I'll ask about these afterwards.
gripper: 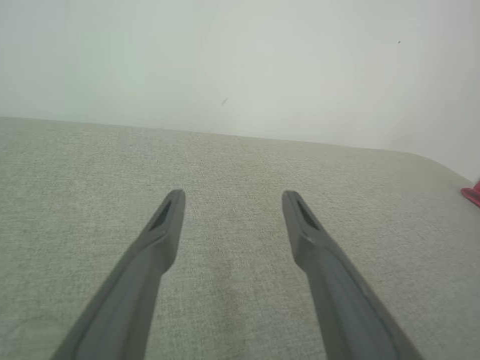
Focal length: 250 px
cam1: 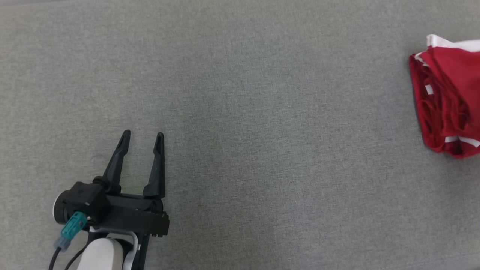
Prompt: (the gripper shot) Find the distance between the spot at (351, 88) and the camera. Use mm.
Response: approx. 599 mm

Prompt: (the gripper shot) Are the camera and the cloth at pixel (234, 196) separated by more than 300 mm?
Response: no

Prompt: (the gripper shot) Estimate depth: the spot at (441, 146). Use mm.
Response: approx. 852 mm

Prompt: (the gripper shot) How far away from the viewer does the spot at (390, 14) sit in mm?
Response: approx. 526 mm

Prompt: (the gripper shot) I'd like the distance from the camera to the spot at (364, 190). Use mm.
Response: approx. 295 mm

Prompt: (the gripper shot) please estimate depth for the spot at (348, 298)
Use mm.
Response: approx. 62 mm

